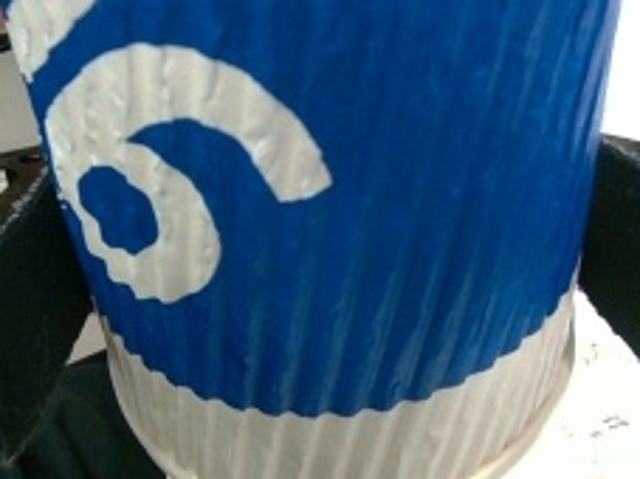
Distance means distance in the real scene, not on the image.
Can you measure the spot at (x=596, y=438) to the spot at (x=638, y=49)?
303 mm

Distance of the spot at (x=35, y=477) relative to the spot at (x=133, y=474)?
53 mm

Work out which of the spot at (x=630, y=415) and the spot at (x=638, y=49) is closer to the camera.
the spot at (x=630, y=415)

